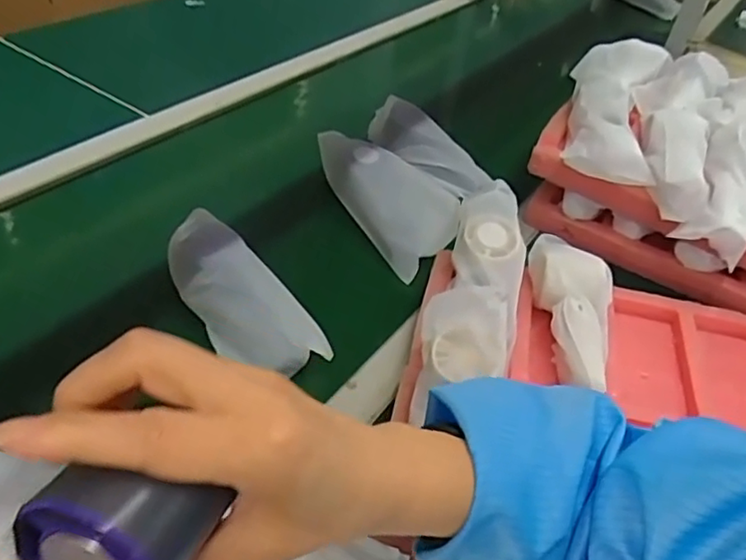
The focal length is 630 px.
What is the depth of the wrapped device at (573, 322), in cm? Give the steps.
Edge pixels: (572, 246), (562, 384)
Real size ~ 12.9 cm
Apparent size = sqrt((572 - 562)**2 + (384 - 246)**2) = 138 px
Depth = focal length * real size / apparent size = 630 * 12.9 / 138 = 58.9 cm
